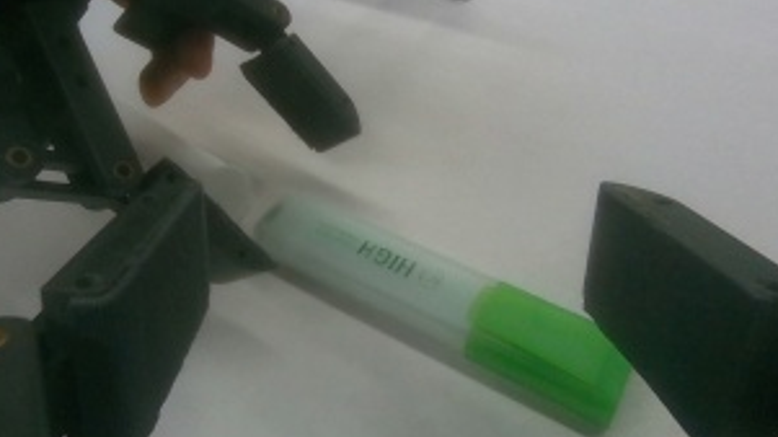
distance camera the highlighter
Give it in metres. Reply in plain English.
About 0.166 m from the camera.
Please, the length of the highlighter (metres)? Reply in plain English.
I make the highlighter about 0.118 m.
